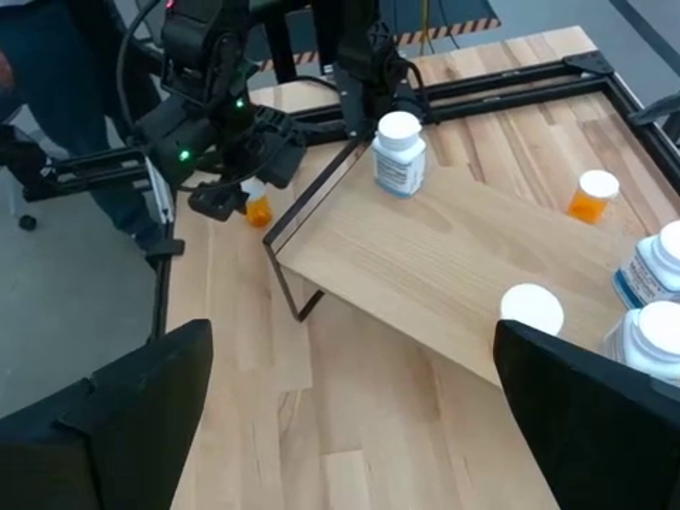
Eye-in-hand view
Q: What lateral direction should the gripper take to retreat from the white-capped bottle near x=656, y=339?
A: Left
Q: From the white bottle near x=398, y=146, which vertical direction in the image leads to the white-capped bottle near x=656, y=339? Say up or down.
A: Down
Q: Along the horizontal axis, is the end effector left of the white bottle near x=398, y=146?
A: Yes
